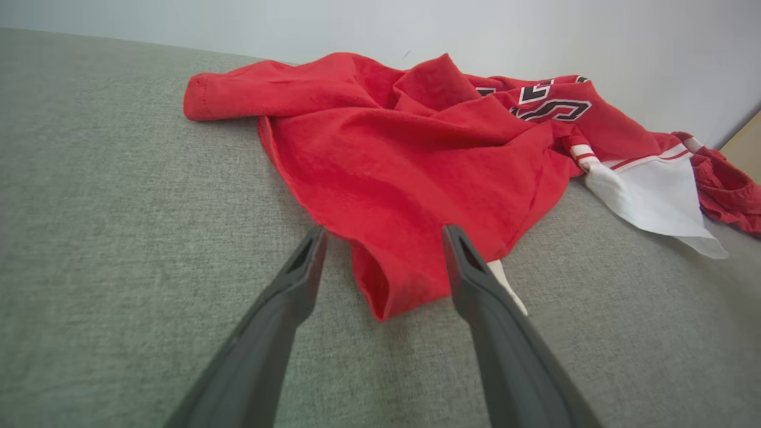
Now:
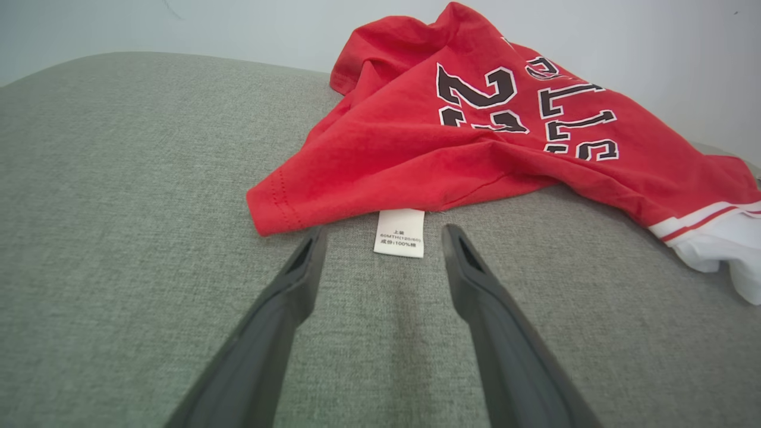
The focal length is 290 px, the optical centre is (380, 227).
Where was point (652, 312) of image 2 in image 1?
hidden
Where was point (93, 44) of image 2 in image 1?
out of view
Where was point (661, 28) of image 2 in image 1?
[539, 15]
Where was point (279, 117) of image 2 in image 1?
[77, 100]
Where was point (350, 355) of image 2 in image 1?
[94, 411]
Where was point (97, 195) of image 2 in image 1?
out of view
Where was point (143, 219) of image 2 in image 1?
out of view
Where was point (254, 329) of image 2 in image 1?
on the gripper
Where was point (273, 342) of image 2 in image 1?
on the gripper
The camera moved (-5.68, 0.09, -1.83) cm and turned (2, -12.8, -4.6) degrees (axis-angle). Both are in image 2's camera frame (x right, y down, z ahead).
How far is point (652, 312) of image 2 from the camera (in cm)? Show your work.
Same point in image 1: hidden, so can't triangulate
Estimated depth ≈ 14.7 cm
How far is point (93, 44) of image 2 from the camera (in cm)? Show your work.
Same point in image 1: out of view, so can't triangulate
Estimated depth ≈ 42.1 cm
